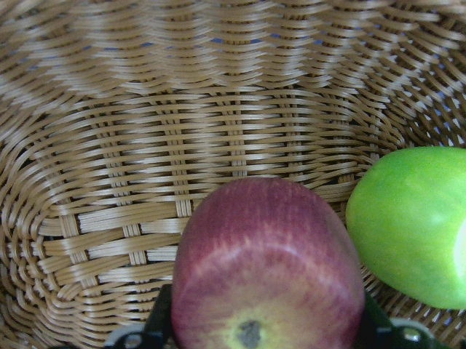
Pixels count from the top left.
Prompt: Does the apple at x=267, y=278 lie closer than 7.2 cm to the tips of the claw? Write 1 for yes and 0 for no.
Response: 1

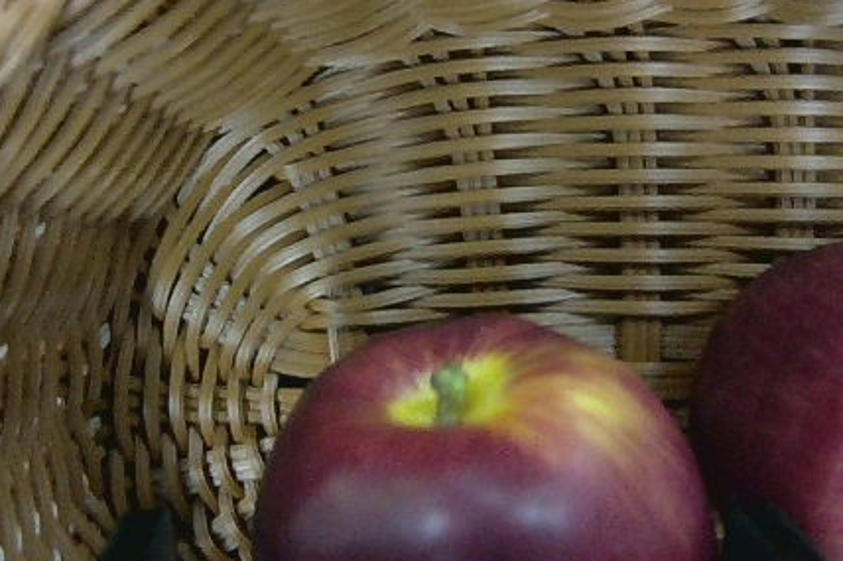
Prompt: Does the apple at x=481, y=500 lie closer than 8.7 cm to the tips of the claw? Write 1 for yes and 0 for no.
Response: 1

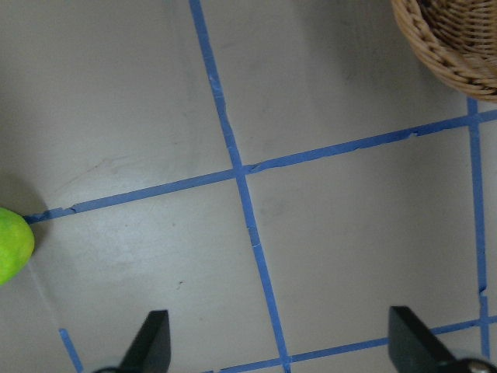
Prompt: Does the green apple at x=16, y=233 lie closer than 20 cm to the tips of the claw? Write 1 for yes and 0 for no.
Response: 0

